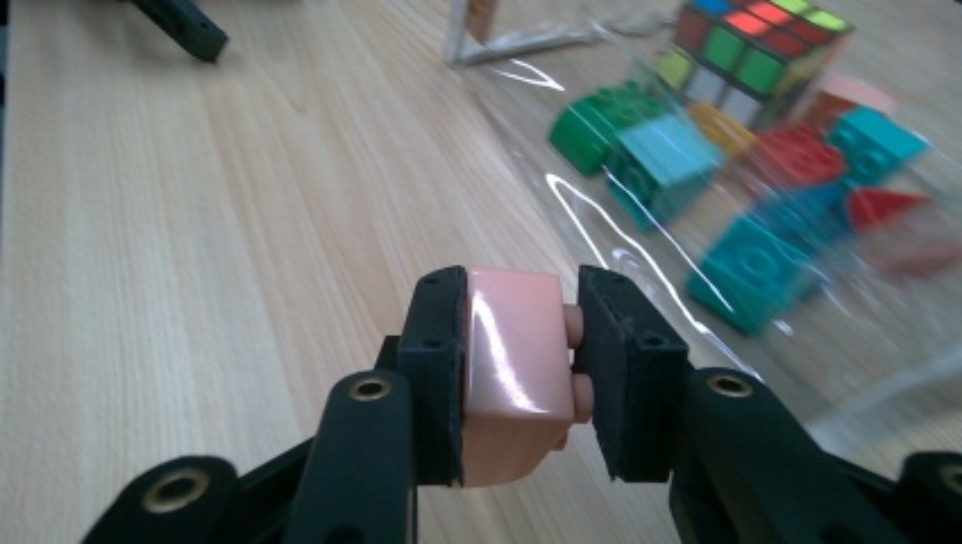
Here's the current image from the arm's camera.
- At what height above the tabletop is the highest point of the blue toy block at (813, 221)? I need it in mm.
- 20 mm
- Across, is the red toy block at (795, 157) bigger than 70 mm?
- nope
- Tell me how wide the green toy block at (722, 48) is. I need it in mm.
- 15 mm
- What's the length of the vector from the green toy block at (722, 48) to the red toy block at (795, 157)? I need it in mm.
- 58 mm
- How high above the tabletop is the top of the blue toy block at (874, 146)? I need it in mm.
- 31 mm
